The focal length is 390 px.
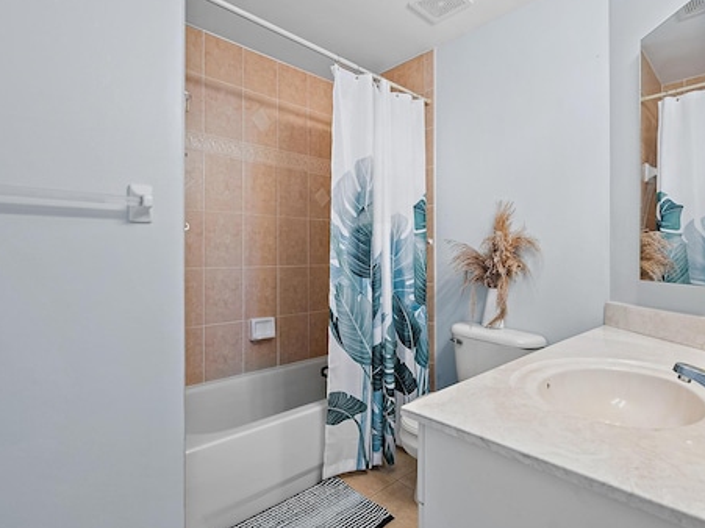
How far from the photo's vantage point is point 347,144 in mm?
1791

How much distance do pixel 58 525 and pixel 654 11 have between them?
2.49 m

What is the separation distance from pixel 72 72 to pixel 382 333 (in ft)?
4.91

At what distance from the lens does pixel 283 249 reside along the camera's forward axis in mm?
2344

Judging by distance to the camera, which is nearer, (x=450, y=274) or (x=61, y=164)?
(x=61, y=164)

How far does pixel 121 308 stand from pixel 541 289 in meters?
1.69

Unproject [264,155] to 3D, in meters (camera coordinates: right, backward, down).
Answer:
(-0.51, -2.24, -0.63)

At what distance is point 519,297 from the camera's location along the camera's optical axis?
6.13ft

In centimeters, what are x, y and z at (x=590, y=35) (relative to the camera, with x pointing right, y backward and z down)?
(101, -163, -98)

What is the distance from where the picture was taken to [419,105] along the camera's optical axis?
7.07ft

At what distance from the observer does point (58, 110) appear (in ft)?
3.41

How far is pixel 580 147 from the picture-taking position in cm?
165

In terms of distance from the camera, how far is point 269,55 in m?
2.22

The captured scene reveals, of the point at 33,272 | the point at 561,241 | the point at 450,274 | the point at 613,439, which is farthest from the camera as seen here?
the point at 450,274

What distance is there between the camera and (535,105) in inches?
71.1

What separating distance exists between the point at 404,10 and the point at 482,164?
85 centimetres

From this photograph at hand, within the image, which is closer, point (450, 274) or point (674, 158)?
point (674, 158)

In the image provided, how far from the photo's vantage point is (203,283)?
6.70ft

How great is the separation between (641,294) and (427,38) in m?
1.66

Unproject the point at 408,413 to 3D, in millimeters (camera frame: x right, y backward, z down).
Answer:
(113, -775, 299)

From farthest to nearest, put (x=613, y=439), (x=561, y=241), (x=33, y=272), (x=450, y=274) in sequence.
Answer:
(x=450, y=274) > (x=561, y=241) > (x=33, y=272) > (x=613, y=439)

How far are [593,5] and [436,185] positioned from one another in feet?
3.41
